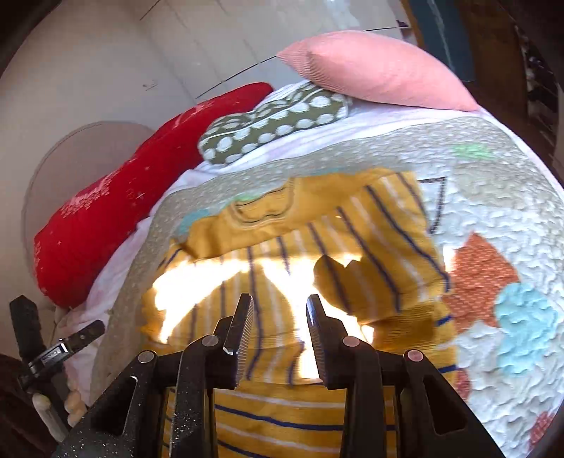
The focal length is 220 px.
Between pixel 283,331 and pixel 355,110, the greater distance from the camera belongs to pixel 355,110.
The z-distance from the camera to pixel 168,239 is 44.6 centimeters.
As for pixel 452,314 and pixel 277,228, the farther away is pixel 277,228.
The estimated depth of pixel 136,123 from the camera is 131.8 centimeters.
From where the picture was taken, pixel 425,209 is about 20.7 centimeters away.
